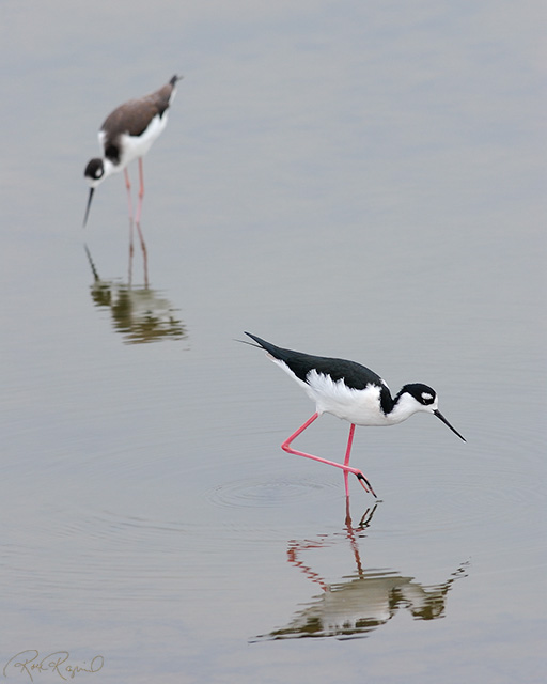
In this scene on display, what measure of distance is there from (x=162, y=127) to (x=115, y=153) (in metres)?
1.92

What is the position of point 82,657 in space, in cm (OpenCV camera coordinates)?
(-80, 133, 1177)

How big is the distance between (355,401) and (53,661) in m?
4.46

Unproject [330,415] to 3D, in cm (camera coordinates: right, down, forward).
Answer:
(39, 50, 1894)

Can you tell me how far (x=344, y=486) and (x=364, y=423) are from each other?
447 millimetres

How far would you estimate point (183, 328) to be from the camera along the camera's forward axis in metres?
22.0

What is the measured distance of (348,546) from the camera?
45.9 feet

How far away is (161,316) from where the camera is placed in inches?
896

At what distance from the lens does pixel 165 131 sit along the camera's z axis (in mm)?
35437

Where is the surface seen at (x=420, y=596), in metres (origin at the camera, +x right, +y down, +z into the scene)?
(0.67, 1.16, 12.69)

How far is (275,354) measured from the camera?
675 inches

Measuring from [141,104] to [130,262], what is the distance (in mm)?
6422

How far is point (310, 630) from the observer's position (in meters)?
12.1

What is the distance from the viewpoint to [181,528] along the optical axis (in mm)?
14391

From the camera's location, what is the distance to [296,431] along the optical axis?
16.8 metres

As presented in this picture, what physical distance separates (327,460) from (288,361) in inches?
25.9

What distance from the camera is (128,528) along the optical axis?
1444cm
